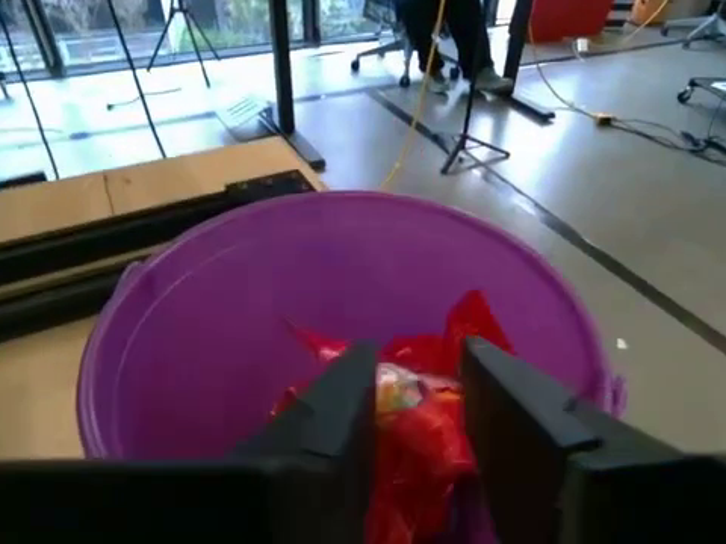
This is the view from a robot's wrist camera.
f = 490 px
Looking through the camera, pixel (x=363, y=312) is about 7.8 inches away.
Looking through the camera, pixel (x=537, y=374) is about 3.3 inches away.
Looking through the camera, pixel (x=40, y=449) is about 9.3 inches away.
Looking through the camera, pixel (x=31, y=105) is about 100.7 inches away.
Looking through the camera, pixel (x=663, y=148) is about 96.3 inches away.
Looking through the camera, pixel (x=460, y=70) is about 112.6 inches away.
